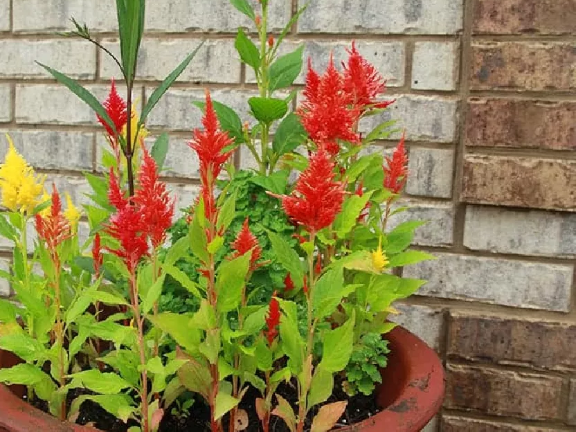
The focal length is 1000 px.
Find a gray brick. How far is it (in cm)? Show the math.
Pixel: (382, 10)
Edge pixels: (304, 12), (462, 10)
Apparent size = sqrt((462 - 304)^2 + (12 - 10)^2) = 158 px
Physical size: about 21.0 cm
Distance from the camera = focal length * physical size / apparent size = 1000 * 21.0 / 158 = 132.9 cm
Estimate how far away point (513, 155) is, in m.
1.253
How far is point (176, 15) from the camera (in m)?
1.434
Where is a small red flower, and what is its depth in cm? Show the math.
Pixel: (315, 194)
Edge pixels: (307, 229), (327, 151)
Apparent size = sqrt((327 - 307)^2 + (229 - 151)^2) = 81 px
Physical size: about 6.7 cm
Distance from the camera = focal length * physical size / apparent size = 1000 * 6.7 / 81 = 82.7 cm
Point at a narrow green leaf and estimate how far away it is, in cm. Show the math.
Pixel: (167, 84)
Edge pixels: (139, 121), (202, 41)
Apparent size = sqrt((202 - 139)^2 + (121 - 41)^2) = 102 px
Physical size: about 9.3 cm
Distance from the camera = focal length * physical size / apparent size = 1000 * 9.3 / 102 = 91.2 cm
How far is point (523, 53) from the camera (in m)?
1.235
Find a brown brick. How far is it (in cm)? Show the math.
Pixel: (502, 392)
Edge pixels: (447, 385), (559, 399)
Apparent size = sqrt((559 - 447)^2 + (399 - 385)^2) = 113 px
Physical size: about 14.7 cm
Distance from the camera = focal length * physical size / apparent size = 1000 * 14.7 / 113 = 130.1 cm
